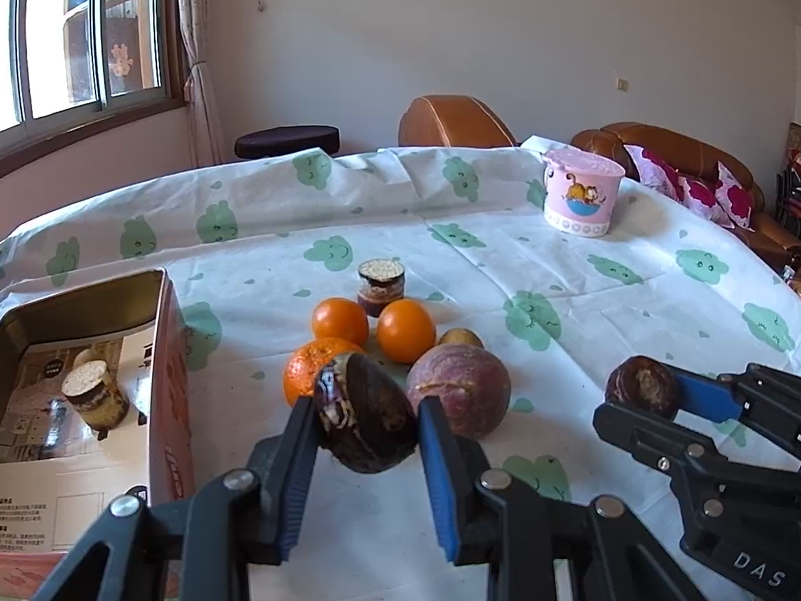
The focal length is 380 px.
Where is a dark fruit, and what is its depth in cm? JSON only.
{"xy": [366, 414], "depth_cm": 10.4}
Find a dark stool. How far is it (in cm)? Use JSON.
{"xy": [276, 142], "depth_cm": 184.2}
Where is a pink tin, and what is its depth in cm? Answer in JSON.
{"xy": [583, 181], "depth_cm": 35.2}
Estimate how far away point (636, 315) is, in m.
0.26
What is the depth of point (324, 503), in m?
0.15
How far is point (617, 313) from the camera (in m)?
0.26
